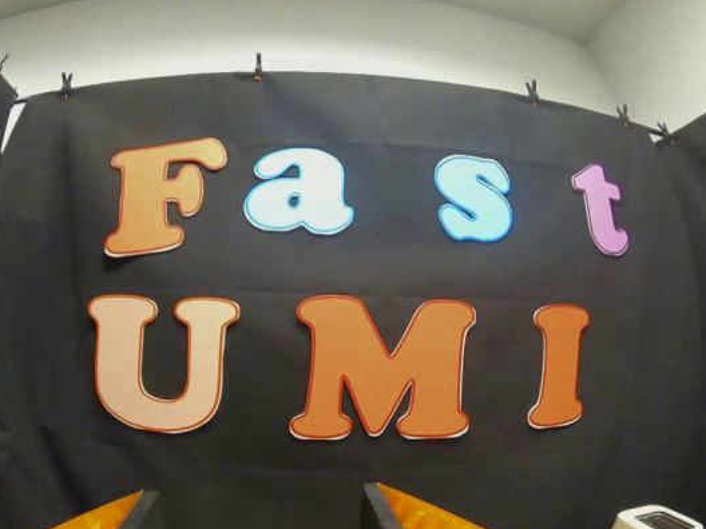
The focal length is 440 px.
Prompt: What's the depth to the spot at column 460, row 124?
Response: The spot at column 460, row 124 sits about 986 millimetres away.

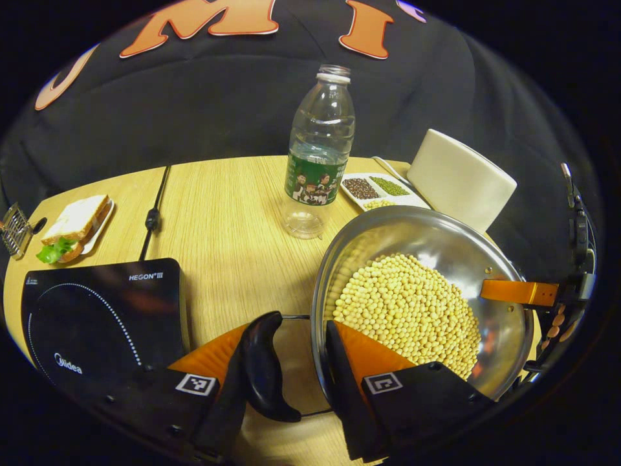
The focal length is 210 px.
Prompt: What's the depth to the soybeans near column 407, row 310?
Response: The soybeans near column 407, row 310 sits about 167 millimetres away.

